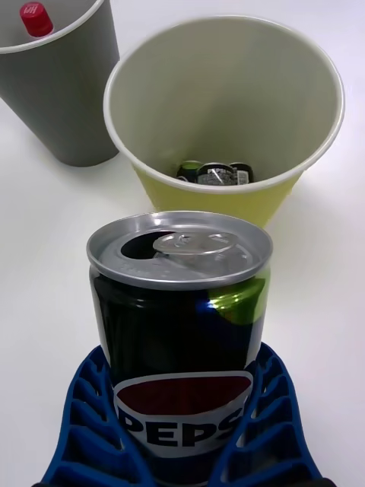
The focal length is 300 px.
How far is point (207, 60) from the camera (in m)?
0.334
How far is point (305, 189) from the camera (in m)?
0.466
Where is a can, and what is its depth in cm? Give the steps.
Location: (211, 173)
Edge pixels: (197, 173), (234, 173)
Size in the image = 234 - 197 = 37 px
True size ≈ 5.3 cm
Distance = focal length · true size / size in the image = 300 · 5.3 / 37 = 43.0 cm
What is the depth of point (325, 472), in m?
0.330
